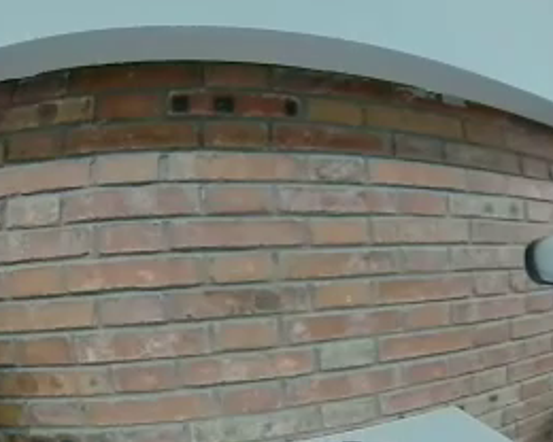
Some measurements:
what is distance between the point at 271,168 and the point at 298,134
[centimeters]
Roughly 8.2 centimeters
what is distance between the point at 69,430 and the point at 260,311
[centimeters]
Roughly 40.8 centimeters
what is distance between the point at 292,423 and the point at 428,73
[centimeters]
Roughly 69.0 centimeters
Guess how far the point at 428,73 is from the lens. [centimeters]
Roughly 53.5 centimeters
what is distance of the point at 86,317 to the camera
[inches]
Roughly 19.6 inches
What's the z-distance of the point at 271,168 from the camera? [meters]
Roughly 0.575 meters
